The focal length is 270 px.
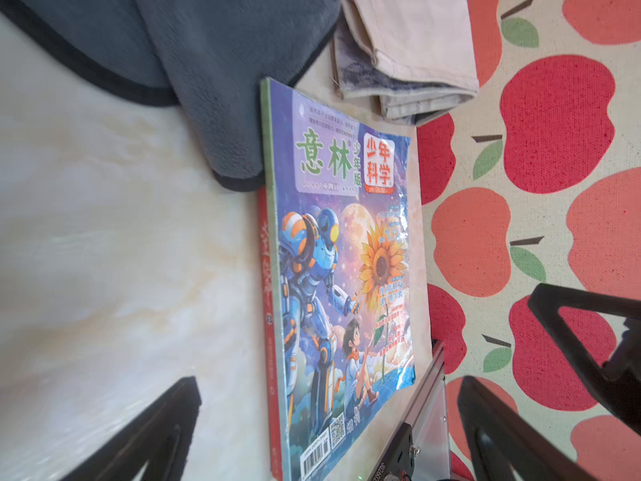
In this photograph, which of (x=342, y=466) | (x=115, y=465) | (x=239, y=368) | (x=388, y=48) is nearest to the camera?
(x=115, y=465)

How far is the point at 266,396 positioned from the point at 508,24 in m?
0.584

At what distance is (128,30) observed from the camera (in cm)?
12.6

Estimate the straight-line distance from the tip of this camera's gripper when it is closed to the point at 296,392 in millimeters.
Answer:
102

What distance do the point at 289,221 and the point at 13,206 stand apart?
0.395 ft

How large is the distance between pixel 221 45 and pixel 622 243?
539 millimetres

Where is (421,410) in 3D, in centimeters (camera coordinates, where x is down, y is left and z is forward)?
(25.9, -16.5, 43.7)

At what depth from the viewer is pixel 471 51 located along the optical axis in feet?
0.987

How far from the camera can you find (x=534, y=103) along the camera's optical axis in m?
0.404

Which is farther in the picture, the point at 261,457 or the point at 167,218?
the point at 261,457

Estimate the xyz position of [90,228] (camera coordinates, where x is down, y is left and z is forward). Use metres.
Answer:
(-0.005, 0.100, 0.120)

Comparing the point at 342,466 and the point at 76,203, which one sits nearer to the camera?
the point at 76,203

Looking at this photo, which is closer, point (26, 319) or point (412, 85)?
point (26, 319)

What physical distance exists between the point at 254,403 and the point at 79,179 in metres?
0.157

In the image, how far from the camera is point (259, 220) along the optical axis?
0.625ft

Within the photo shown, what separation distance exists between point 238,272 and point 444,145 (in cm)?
46.4

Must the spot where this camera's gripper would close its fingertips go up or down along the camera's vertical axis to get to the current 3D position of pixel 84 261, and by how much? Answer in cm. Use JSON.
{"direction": "up", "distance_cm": 4.1}

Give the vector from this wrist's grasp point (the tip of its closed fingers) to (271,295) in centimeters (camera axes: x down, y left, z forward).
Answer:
(-1.4, 3.7, 9.0)

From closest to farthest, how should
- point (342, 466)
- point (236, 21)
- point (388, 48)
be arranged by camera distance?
point (236, 21)
point (388, 48)
point (342, 466)

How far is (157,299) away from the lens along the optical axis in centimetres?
14.0

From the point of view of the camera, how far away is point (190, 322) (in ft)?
0.501

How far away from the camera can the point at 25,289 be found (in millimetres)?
105

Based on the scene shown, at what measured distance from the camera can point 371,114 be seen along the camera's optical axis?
32.3 cm

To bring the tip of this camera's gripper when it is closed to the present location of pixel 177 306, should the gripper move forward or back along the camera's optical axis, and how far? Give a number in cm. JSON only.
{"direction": "forward", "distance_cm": 5.2}

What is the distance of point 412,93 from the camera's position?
0.277 meters

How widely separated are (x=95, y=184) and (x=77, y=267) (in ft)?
0.113

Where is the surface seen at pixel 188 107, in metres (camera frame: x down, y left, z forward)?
(-0.064, 0.068, 0.139)
